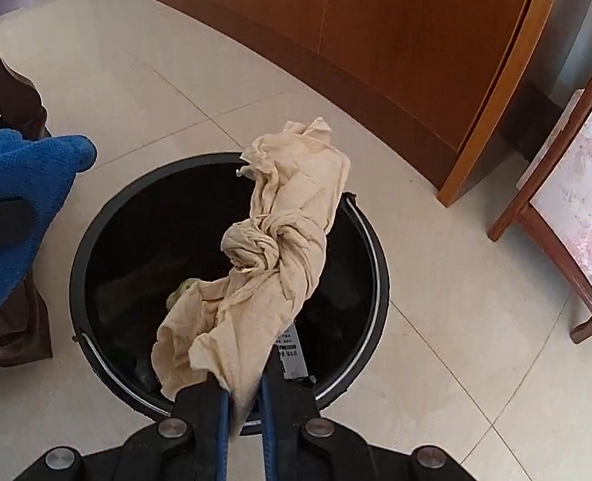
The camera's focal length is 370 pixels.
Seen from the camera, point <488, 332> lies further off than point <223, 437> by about 0.458 m.
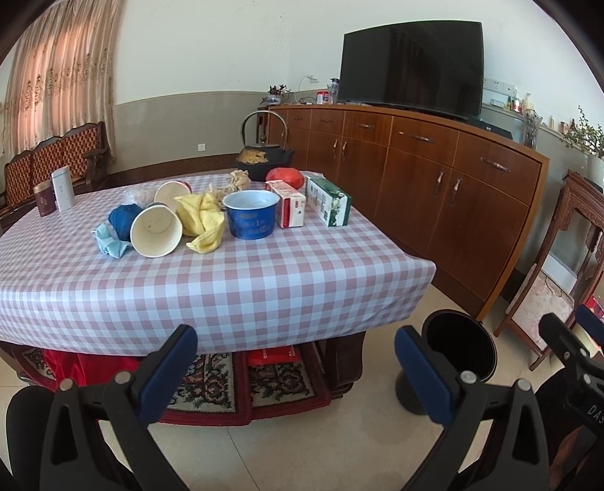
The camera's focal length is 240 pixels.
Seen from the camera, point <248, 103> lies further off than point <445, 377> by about 2.313 m.
